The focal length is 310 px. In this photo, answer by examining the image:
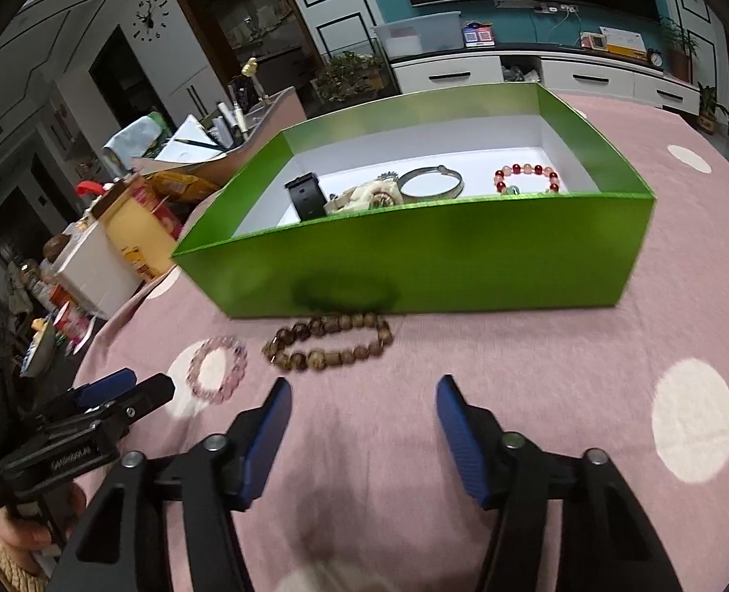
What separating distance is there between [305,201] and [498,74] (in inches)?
68.27

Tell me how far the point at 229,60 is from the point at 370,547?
119.15 inches

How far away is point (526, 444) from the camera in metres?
0.068

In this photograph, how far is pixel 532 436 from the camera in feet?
0.362

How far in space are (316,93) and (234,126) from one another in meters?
3.680

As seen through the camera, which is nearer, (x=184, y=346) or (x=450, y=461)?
(x=450, y=461)

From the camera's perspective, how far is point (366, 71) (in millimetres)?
1530

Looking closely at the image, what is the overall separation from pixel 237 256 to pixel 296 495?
0.134m

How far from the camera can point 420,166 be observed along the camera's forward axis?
281 millimetres

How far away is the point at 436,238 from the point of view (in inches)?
4.96

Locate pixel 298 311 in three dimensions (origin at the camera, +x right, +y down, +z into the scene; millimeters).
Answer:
(-44, 10, 197)

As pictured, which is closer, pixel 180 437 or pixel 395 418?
pixel 395 418

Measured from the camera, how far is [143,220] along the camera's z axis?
30.3 centimetres

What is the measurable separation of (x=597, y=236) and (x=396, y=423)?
0.128 metres

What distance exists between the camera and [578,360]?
0.123m

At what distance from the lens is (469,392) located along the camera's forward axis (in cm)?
13.6

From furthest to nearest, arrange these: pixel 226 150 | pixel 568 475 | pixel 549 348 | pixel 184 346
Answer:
pixel 226 150 > pixel 184 346 > pixel 549 348 > pixel 568 475

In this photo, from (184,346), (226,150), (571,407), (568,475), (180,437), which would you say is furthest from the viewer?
(226,150)

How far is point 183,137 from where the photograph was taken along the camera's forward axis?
42.6cm

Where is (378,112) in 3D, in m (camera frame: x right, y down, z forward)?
(0.014, -0.184, 0.264)

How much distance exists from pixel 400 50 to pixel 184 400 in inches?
72.86

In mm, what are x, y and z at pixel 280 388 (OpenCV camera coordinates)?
(-31, 34, 105)

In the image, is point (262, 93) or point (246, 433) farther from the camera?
point (262, 93)
